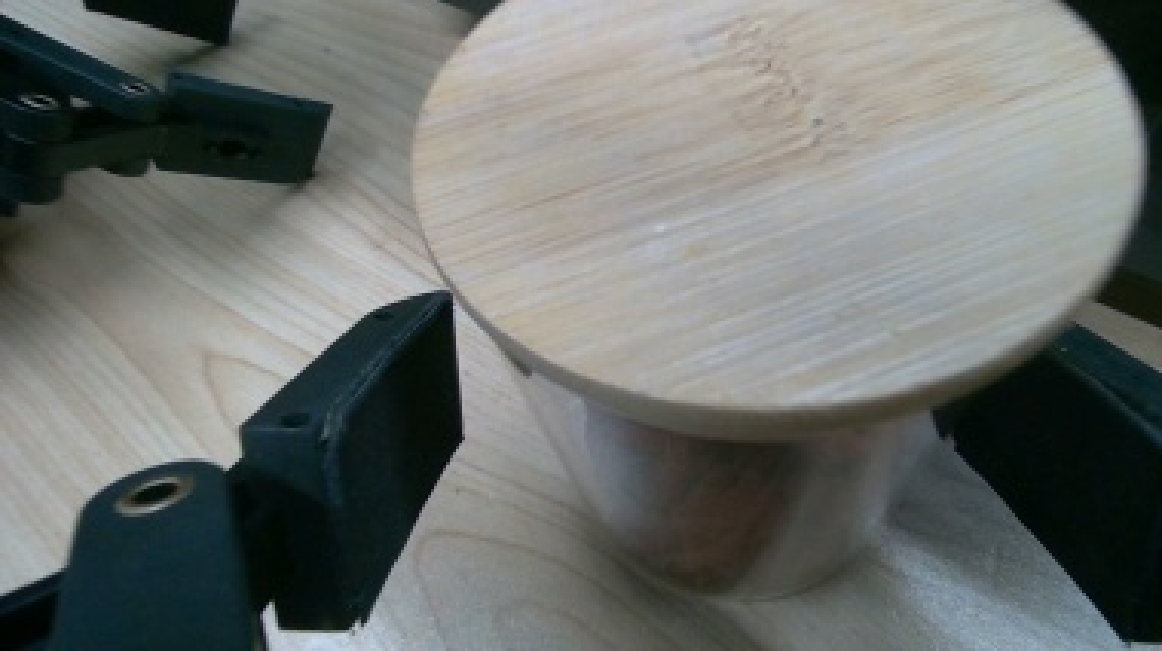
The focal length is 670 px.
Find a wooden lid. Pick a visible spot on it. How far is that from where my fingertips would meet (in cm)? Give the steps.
Where the fingertips would meet: at (699, 335), depth ≈ 11.2 cm
Wooden lid: at (781, 136), depth ≈ 6.1 cm
Ahead = object depth - fingertip depth = 6.1 - 11.2 = -5.1 cm
Right of the fingertips ≈ 0.4 cm
Down from the fingertips ≈ -2.2 cm
Total distance = √(ahead² + right² + down²) = √((-5.1)² + 0.4² + (-2.2)²) = 5.6 cm
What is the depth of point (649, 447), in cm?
6.1
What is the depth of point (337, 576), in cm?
6.4
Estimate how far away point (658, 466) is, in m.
0.065
